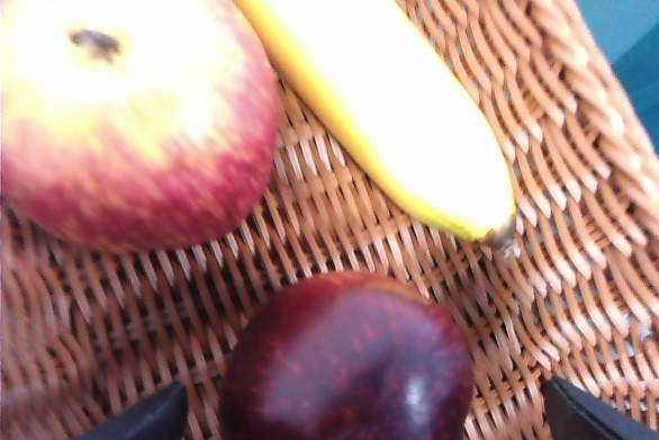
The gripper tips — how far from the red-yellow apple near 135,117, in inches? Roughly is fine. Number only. 3
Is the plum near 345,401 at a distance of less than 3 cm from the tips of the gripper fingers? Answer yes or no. Yes
